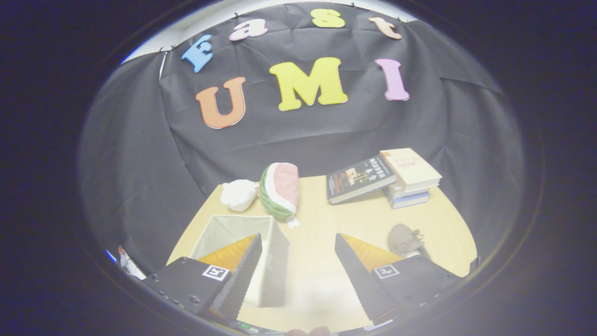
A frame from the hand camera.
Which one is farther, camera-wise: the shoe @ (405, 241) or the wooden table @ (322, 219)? The wooden table
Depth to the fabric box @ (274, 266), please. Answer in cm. 25 centimeters
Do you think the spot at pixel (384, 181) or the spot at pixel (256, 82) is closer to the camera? The spot at pixel (384, 181)
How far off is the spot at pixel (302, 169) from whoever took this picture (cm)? 85 centimeters
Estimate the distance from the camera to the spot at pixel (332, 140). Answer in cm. 75 centimeters
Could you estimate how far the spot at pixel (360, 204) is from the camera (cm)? 52 centimeters
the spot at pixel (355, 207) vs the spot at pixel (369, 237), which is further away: The spot at pixel (355, 207)
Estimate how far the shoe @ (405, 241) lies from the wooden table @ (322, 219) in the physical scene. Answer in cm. 30 centimeters
